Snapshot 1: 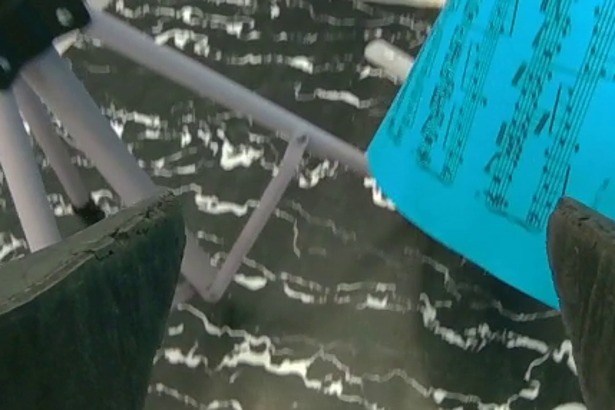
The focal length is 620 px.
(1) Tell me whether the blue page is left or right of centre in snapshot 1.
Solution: right
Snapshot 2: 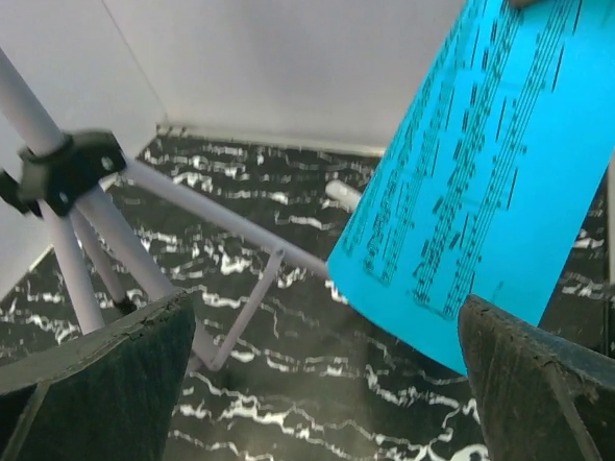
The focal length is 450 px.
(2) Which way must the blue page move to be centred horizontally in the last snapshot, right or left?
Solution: left
